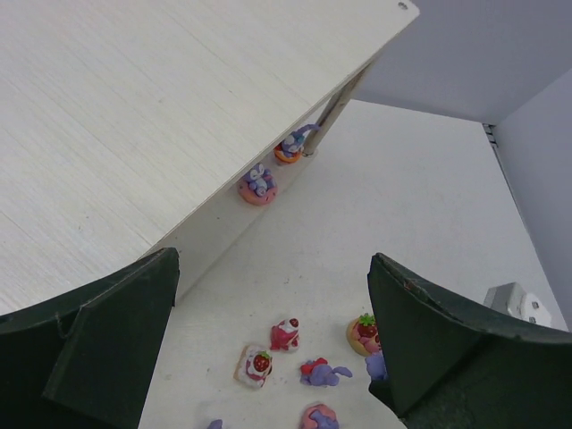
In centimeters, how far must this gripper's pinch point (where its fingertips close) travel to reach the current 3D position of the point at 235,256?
42.8

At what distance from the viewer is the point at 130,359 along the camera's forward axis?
10.5 centimetres

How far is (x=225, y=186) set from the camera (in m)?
0.220

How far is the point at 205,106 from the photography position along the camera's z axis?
236 millimetres

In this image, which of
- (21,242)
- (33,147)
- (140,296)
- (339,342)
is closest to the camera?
(140,296)

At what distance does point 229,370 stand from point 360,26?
0.457 meters

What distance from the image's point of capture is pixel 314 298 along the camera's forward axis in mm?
583

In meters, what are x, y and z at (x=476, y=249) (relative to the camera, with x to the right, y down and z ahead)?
(0.417, 0.068, 0.754)

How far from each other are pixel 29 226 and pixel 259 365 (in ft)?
1.122

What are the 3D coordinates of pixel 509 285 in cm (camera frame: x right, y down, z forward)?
(18.4, 5.5, 28.4)

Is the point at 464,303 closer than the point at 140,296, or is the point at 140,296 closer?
the point at 464,303

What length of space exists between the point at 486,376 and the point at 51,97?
24.3 centimetres

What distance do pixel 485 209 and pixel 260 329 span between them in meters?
0.615

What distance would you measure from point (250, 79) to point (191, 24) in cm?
6.4

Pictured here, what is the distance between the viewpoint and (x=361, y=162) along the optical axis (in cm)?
75.1

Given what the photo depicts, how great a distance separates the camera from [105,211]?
18.6 centimetres

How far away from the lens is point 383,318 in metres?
0.125

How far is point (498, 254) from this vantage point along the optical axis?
772mm

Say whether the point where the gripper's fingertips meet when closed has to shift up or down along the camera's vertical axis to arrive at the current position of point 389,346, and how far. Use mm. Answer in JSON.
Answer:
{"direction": "down", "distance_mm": 26}

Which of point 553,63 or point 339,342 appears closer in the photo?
point 339,342

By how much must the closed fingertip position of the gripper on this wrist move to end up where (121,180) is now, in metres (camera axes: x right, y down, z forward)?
(-0.086, -0.039, 0.047)

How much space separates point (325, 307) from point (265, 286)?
108 mm

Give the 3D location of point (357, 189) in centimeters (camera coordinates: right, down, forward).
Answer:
(15.0, -5.8, 71.4)

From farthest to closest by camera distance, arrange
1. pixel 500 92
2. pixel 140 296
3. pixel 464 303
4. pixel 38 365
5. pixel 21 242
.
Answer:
pixel 500 92, pixel 21 242, pixel 140 296, pixel 464 303, pixel 38 365

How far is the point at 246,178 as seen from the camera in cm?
52.1

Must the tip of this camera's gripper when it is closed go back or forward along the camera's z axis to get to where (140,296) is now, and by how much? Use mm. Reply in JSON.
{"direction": "back", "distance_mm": 37}

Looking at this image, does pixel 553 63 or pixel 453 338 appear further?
pixel 553 63
